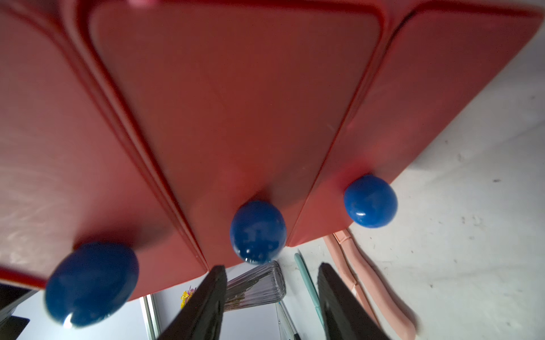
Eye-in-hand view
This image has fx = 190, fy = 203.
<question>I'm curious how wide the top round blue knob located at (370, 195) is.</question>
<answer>I'd estimate 2.9 cm.</answer>
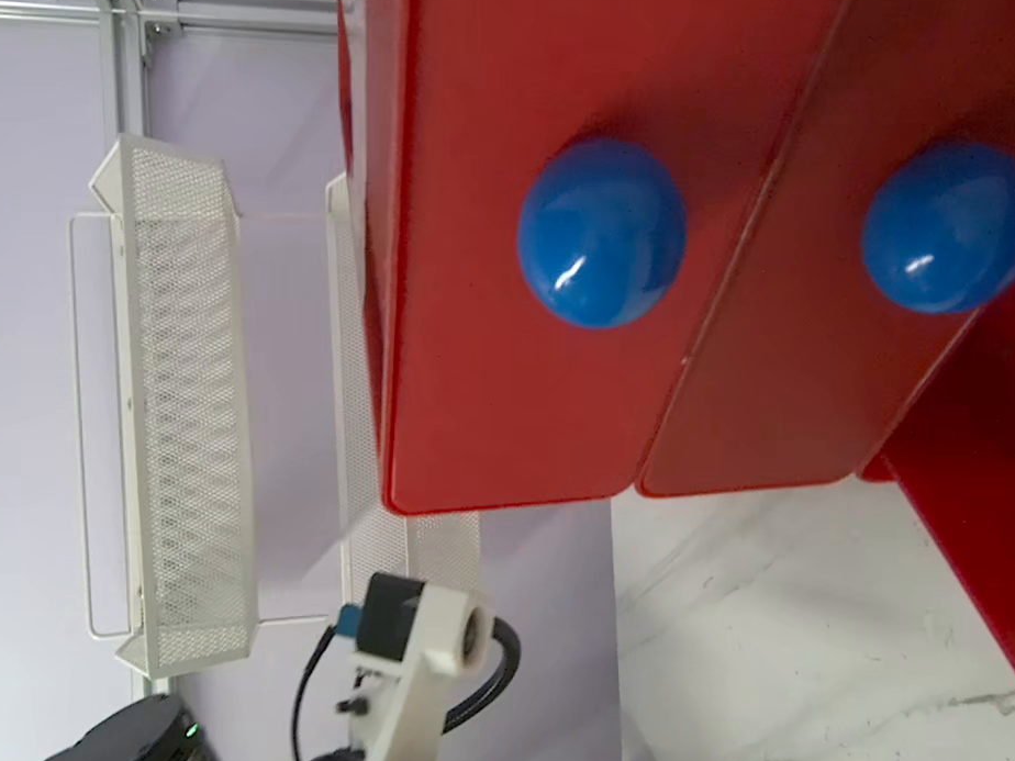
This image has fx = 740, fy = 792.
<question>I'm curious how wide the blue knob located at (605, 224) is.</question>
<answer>I'd estimate 2.9 cm.</answer>
